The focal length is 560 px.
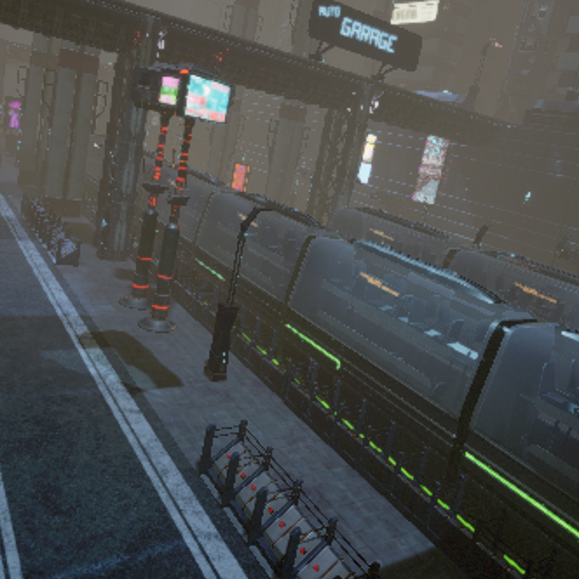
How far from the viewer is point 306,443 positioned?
15.5 metres

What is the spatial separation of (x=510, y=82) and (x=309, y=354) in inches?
1760

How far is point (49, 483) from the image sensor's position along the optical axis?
39.9 ft

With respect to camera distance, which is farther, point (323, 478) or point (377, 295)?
point (377, 295)

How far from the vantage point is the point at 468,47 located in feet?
204

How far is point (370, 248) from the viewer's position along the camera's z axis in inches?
710

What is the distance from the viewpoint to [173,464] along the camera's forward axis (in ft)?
44.5

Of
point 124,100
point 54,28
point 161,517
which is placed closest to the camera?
point 161,517

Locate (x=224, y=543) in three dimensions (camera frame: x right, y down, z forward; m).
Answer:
(-1.26, 4.95, 11.45)

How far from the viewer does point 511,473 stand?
12.6 metres

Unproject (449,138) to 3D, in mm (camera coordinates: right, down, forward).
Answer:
(11844, -11259, 40105)

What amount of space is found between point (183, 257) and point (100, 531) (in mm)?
17781

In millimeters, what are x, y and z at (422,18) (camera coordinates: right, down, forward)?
(15337, -31212, 61332)

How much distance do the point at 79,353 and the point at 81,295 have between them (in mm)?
5602

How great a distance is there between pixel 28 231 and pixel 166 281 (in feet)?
47.8

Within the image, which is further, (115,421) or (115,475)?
(115,421)

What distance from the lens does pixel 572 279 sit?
63.0 feet

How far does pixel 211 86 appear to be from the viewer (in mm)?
19086

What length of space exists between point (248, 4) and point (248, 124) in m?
24.2

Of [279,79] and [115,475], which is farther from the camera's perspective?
[279,79]

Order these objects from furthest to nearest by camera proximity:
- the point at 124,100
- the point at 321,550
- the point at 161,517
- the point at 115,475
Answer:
the point at 124,100
the point at 115,475
the point at 161,517
the point at 321,550

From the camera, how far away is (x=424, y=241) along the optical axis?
87.4ft

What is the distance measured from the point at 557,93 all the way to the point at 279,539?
47547 millimetres
